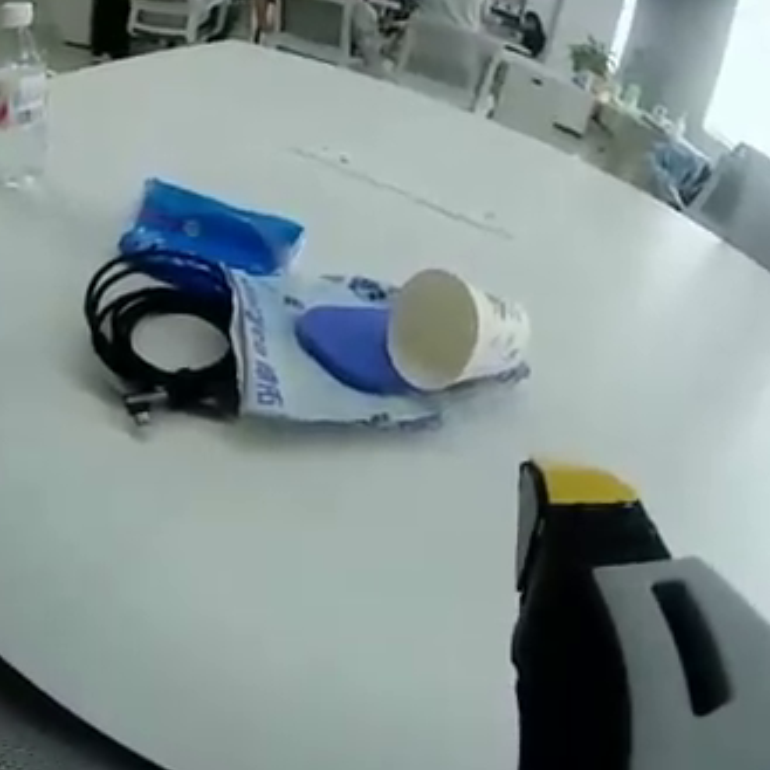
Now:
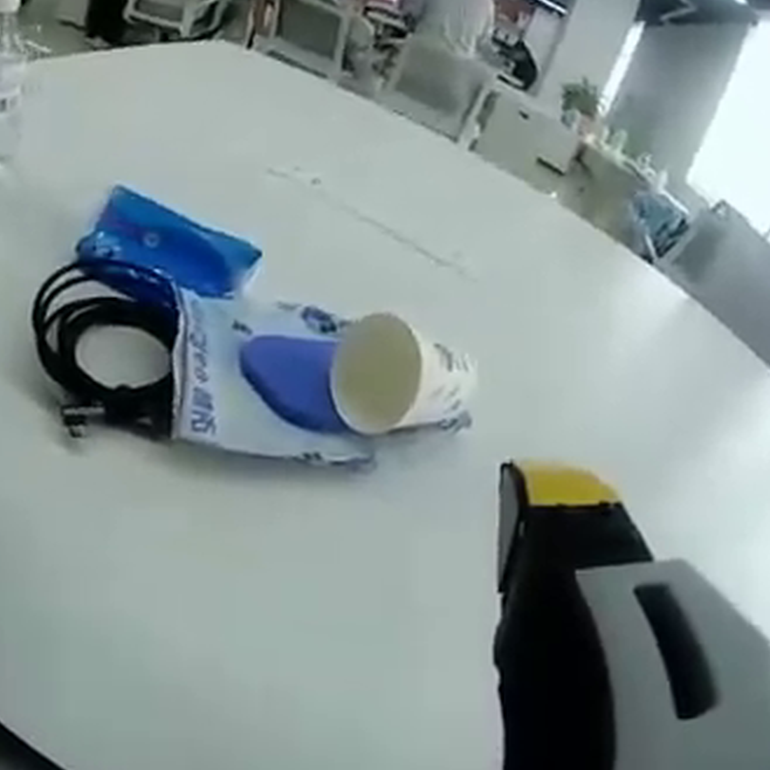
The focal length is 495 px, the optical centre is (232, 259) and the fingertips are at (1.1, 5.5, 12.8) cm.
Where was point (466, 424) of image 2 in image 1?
[525, 374]
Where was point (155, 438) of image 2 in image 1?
[220, 417]
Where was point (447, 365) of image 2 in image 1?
[500, 315]
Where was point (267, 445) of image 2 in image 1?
[335, 411]
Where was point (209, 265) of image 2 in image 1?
[253, 246]
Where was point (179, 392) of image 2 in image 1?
[242, 367]
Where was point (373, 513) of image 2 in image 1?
[441, 470]
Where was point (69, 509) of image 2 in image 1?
[138, 494]
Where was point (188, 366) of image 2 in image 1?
[247, 342]
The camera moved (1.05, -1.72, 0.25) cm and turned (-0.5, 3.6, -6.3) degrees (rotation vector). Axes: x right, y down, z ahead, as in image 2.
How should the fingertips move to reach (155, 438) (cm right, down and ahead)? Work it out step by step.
Match in image 1: (220, 417)
Lens distortion: too large to triangulate
Depth by eye ≈ 26.7 cm
Right of the camera ≈ -4.4 cm
Down from the camera ≈ 10.3 cm
Offset = (right, down, depth) - fingertips = (-4.4, 10.3, 26.7) - (1.1, 5.5, 12.8) = (-5.5, 4.8, 13.9) cm
Is that point where the fingertips would close? no
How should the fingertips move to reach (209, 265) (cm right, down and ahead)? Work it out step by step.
Match in image 1: (253, 246)
Lens distortion: small
With the camera's turn undone = (253, 246) rotated by (0.5, -3.6, 6.3) degrees = (223, 242)
Disparity in y = 242 - 265 = -23 px
Pixels from centre = 242 - 259 = -17 px
Depth = (focal length × move down - pixels from centre × move ahead) / disparity = (495 × (-1.72) - (-17) × 0.25) / (-23) = (-851.4 - (-4.25)) / (-23) = -847.15 / (-23) = 36.8 cm
Right of the camera = (x - centre x) × depth / focal length = (209 - 232) × 36.8 / 495 = -1.7 cm
Down from the camera = (y - centre y) × depth / focal length = (265 - 259) × 36.8 / 495 = 0.4 cm
Offset = (right, down, depth) - fingertips = (-1.7, 0.4, 36.8) - (1.1, 5.5, 12.8) = (-2.8, -5.1, 24.0) cm
Is that point where the fingertips would close? no
